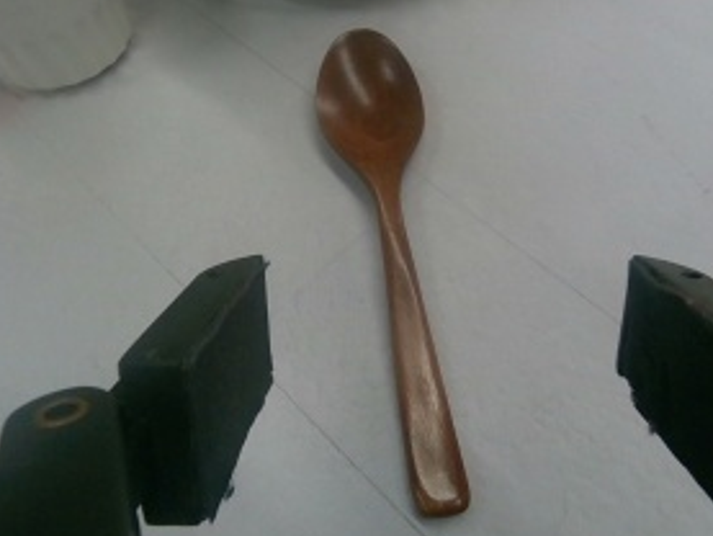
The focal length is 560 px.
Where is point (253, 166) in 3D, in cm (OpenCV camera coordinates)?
(-4.0, -4.0, 22.2)

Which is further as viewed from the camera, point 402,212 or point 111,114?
point 111,114

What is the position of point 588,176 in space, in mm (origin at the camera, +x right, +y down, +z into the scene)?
(91, -36, 212)

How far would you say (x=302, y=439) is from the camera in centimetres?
17.3

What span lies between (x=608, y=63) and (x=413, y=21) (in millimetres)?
91

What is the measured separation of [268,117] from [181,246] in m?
0.066

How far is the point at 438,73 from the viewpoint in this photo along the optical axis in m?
0.242

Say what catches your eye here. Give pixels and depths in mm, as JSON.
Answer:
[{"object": "spoon", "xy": [397, 251], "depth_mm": 194}, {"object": "cup", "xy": [29, 14], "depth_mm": 211}]

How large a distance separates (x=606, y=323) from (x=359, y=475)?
9.6 centimetres

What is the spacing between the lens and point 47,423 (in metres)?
0.066

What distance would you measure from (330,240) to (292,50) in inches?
4.01

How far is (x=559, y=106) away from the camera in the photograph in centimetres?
23.0

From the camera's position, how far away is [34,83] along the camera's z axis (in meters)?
0.237

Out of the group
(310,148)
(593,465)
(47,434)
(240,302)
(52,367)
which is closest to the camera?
(47,434)

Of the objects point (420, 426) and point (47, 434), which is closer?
point (47, 434)

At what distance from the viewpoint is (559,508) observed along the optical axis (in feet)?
0.519

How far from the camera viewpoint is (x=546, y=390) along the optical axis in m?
0.175

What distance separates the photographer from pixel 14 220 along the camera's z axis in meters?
0.216
